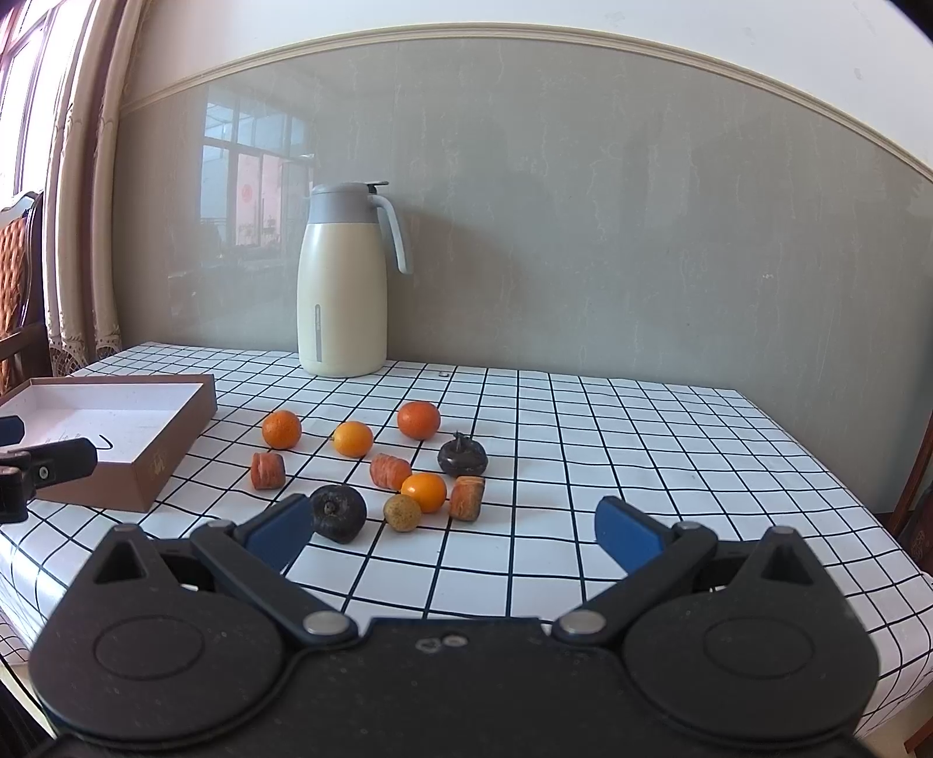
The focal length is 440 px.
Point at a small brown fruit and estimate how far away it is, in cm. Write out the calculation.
Position in the image: (403, 511)
Edges: (383, 513), (421, 513)
Span in pixels = 421 - 383 = 38 px
Real span ~ 2.7 cm
Depth = focal length * real span / span in pixels = 440 * 2.7 / 38 = 31.3 cm
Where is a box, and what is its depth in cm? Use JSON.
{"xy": [140, 422], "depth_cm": 41.9}
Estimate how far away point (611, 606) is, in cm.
6.1
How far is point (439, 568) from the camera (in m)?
0.272
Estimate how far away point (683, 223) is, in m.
0.583
